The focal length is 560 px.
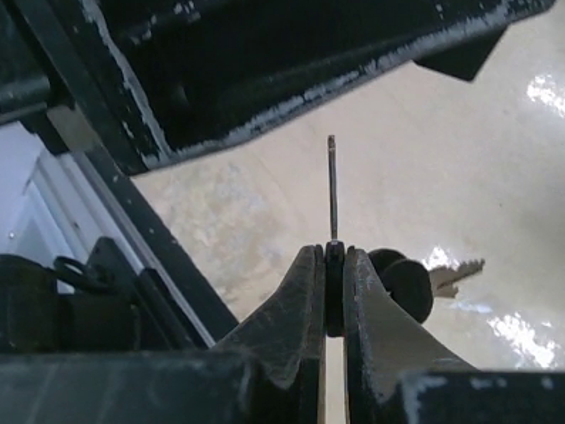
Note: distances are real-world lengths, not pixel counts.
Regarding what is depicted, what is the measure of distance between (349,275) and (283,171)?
27.7cm

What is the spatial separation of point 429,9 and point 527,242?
197mm

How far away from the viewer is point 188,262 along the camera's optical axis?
0.453m

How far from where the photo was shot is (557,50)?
0.266 metres

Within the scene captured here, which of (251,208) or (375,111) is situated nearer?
(375,111)

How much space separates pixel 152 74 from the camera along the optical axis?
93mm

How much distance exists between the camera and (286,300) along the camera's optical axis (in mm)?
105

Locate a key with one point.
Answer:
(332, 185)

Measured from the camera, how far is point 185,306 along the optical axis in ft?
1.467

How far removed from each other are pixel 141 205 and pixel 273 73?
0.428 m

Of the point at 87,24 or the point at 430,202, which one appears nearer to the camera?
the point at 87,24

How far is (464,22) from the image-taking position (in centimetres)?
10.0

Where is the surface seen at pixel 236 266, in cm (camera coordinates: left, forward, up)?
(3.2, 41.2, -3.9)

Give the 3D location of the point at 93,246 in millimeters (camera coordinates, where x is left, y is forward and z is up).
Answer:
(179, 555, -33)

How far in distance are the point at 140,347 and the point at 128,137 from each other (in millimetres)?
389

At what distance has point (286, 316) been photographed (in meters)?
0.097

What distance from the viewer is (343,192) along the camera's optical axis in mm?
352

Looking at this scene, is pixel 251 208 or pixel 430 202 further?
pixel 251 208
